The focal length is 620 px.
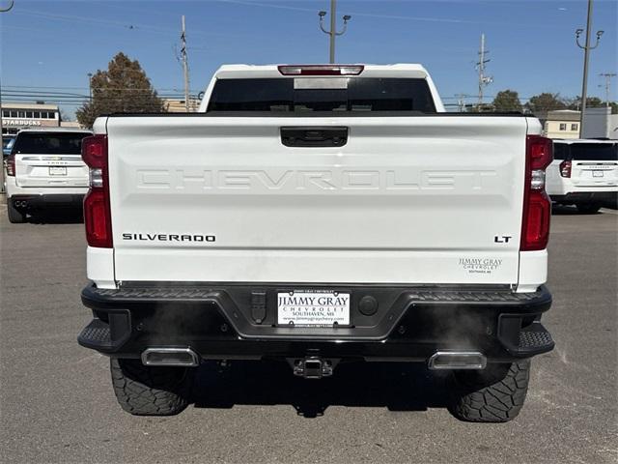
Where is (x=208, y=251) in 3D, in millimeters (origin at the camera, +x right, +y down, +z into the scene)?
(-506, 99, 3090)

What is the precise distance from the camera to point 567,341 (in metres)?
5.39

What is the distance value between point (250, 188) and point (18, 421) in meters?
2.12

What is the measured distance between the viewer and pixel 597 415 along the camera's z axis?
3.87m

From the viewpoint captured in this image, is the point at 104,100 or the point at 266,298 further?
the point at 104,100

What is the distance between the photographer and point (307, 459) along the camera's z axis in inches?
131

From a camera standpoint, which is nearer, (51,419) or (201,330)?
(201,330)

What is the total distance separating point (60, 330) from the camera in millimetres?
5621

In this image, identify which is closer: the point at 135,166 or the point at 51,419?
the point at 135,166

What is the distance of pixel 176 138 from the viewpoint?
3027 mm

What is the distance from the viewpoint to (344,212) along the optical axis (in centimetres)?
305

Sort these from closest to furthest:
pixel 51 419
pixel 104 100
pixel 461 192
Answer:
1. pixel 461 192
2. pixel 51 419
3. pixel 104 100

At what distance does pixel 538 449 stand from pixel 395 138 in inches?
76.0

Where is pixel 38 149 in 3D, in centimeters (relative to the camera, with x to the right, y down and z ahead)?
(-554, -169, 1260)

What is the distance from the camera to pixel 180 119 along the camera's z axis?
2.99m

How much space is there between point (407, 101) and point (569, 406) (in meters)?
2.72

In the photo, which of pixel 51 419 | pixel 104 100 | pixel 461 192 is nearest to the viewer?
pixel 461 192

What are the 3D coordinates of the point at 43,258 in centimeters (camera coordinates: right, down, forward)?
(-401, 40, 931)

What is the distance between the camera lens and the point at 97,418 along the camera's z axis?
3.79 m

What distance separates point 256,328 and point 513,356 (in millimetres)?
1279

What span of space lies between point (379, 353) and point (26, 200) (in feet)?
36.9

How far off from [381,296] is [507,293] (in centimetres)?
62

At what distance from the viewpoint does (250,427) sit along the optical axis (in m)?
3.70
